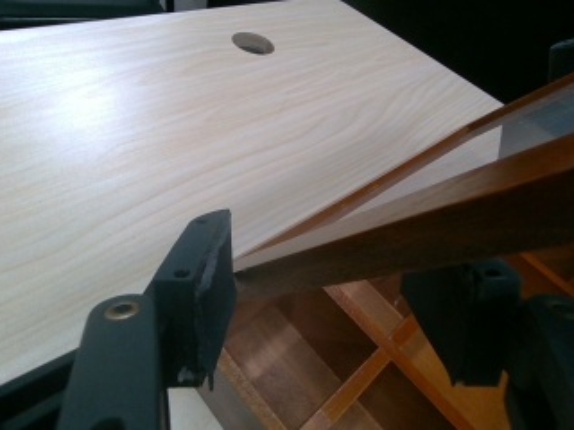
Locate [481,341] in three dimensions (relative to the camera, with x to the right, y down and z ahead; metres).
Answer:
(0.037, 0.024, 0.075)

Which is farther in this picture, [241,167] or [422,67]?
[422,67]

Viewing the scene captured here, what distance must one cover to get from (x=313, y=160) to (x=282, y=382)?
0.190m

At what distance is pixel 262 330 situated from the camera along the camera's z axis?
8.60 inches

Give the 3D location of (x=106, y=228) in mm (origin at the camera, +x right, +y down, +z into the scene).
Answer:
(-112, 8, 239)

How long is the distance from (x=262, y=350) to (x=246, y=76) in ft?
0.937

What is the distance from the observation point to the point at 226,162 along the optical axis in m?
0.306

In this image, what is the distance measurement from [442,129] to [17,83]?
0.403 m

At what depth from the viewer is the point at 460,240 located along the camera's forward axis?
60 mm

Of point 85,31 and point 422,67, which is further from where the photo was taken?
point 422,67

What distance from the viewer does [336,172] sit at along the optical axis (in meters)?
0.333

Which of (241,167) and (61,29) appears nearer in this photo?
(241,167)

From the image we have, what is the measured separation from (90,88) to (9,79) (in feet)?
0.191

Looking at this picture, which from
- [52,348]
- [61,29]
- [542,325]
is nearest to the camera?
[542,325]

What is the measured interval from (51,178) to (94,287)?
3.52 inches

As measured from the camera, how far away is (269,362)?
20.8cm

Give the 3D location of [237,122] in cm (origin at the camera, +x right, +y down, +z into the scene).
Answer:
(-4.3, -8.1, 34.1)

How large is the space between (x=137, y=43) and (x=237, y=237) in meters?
0.249

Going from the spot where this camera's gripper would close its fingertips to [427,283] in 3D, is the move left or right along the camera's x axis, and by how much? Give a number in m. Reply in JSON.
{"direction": "right", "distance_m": 0.024}

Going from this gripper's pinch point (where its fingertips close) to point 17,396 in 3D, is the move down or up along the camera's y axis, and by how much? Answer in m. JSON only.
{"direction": "down", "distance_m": 0.021}

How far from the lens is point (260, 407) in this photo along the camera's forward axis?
145 mm

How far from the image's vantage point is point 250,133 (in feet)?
1.105

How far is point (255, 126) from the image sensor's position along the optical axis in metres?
0.345

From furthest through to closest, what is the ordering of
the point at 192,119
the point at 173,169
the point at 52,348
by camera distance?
the point at 192,119 > the point at 173,169 > the point at 52,348

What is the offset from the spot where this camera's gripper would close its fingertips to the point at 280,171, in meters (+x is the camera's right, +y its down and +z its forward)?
(-0.013, -0.043, 0.202)

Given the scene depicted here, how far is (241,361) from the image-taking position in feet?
0.672

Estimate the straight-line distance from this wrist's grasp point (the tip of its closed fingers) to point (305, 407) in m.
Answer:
0.123
